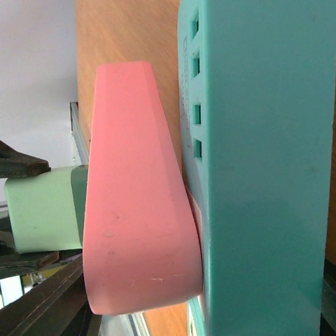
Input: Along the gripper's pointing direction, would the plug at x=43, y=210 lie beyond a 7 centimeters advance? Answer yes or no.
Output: No.
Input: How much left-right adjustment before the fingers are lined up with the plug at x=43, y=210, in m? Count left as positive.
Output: 0.076
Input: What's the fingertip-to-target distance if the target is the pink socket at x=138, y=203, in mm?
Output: 33
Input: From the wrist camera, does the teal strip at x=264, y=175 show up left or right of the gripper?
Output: right
